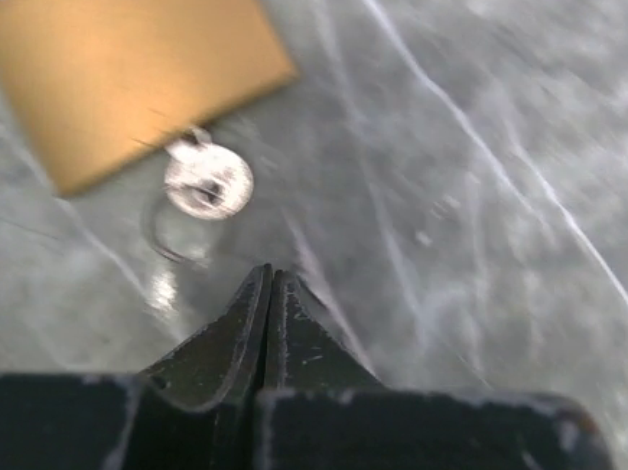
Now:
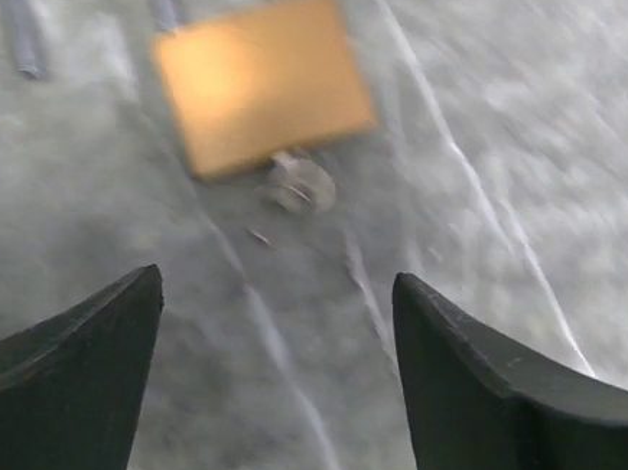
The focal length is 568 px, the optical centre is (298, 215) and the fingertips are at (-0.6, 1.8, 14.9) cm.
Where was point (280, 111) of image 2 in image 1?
[158, 83]
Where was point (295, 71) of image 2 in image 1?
[169, 22]
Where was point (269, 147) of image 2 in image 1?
[150, 137]
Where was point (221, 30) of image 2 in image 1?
out of view
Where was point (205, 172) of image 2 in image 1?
[73, 185]
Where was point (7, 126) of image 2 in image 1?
out of view
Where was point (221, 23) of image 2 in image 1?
out of view
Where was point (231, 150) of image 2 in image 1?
[100, 151]
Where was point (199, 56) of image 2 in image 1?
[33, 29]
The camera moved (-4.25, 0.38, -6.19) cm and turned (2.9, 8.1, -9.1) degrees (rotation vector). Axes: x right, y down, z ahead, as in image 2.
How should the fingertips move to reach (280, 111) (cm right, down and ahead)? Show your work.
Match in image 1: (158, 83)
Lens distortion: small
With the camera's turn undone = (158, 83) rotated by (-2.9, -8.1, 9.1) degrees = (93, 80)
Disparity in x = 93 - 280 = -187 px
Pixels from centre = 93 - 298 = -205 px
Depth = (focal length · move right - pixels from centre · move ahead) / disparity = (568 · (-4.25) - (-205) · (-6.19)) / (-187) = (-2414 - 1268.95) / (-187) = -3682.95 / (-187) = 19.7 cm
Right of the camera = (x - centre x) · depth / focal length = (280 - 298) · 19.7 / 568 = -0.6 cm
Down from the camera = (y - centre y) · depth / focal length = (111 - 215) · 19.7 / 568 = -3.6 cm
Offset = (right, down, depth) - fingertips = (-0.6, -3.6, 19.7) - (-0.6, 1.8, 14.9) = (0.0, -5.4, 4.8) cm
Between the fingers? no
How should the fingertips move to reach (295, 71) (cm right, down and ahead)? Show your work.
Match in image 1: (169, 22)
Lens distortion: small
With the camera's turn undone = (169, 22) rotated by (-2.9, -8.1, 9.1) degrees = (116, 22)
Disparity in x = 116 - 295 = -179 px
Pixels from centre = 116 - 298 = -182 px
Depth = (focal length · move right - pixels from centre · move ahead) / disparity = (568 · (-4.25) - (-182) · (-6.19)) / (-179) = (-2414 - 1126.58) / (-179) = -3540.58 / (-179) = 19.8 cm
Right of the camera = (x - centre x) · depth / focal length = (295 - 298) · 19.8 / 568 = -0.1 cm
Down from the camera = (y - centre y) · depth / focal length = (71 - 215) · 19.8 / 568 = -5.0 cm
Offset = (right, down, depth) - fingertips = (-0.1, -5.0, 19.8) - (-0.6, 1.8, 14.9) = (0.5, -6.8, 4.9) cm
Between the fingers? no
